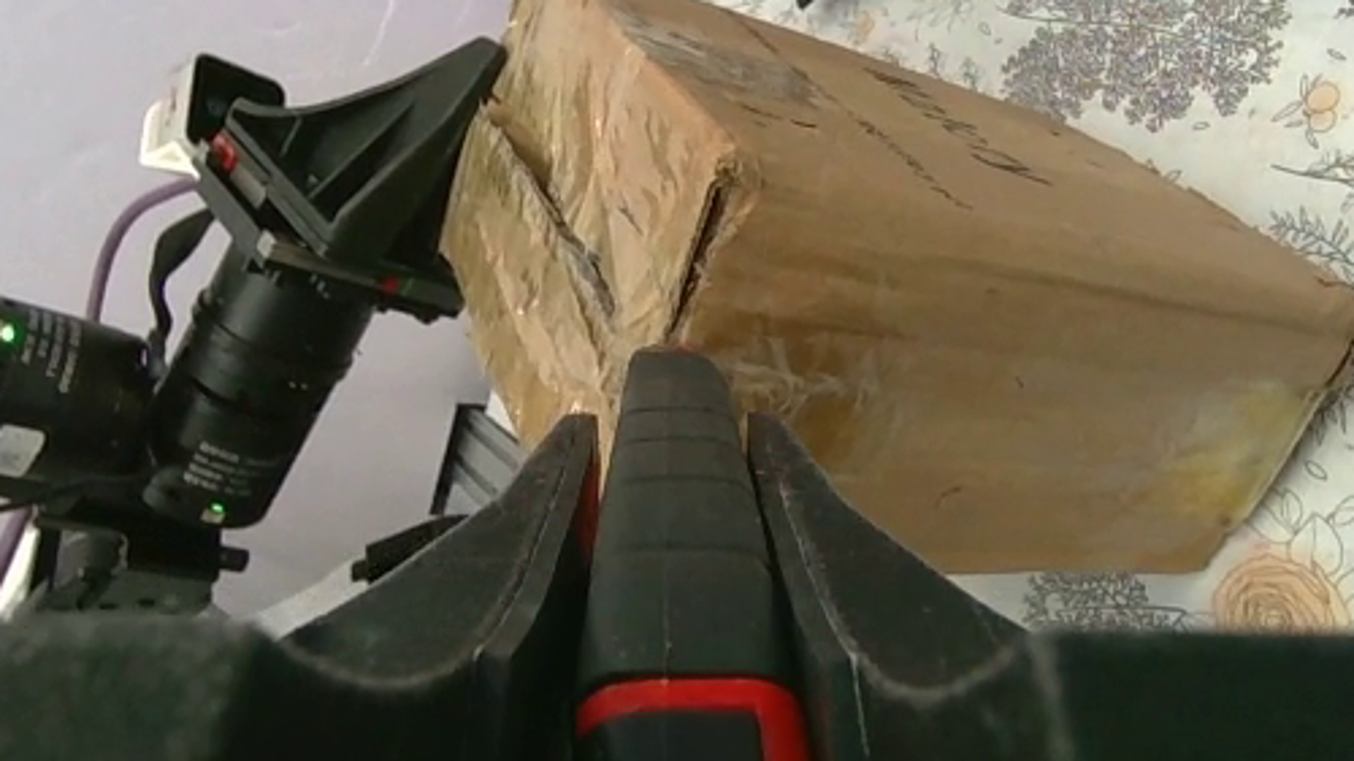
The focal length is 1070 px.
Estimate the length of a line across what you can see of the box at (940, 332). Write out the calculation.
Real size ≈ 26.4 cm
Opposite edges: (461, 167), (1288, 452)
Size in the image = sqrt((1288 - 461)^2 + (452 - 167)^2) = 875 px
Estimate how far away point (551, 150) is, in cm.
29.0
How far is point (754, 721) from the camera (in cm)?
7.9
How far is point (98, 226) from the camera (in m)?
0.71
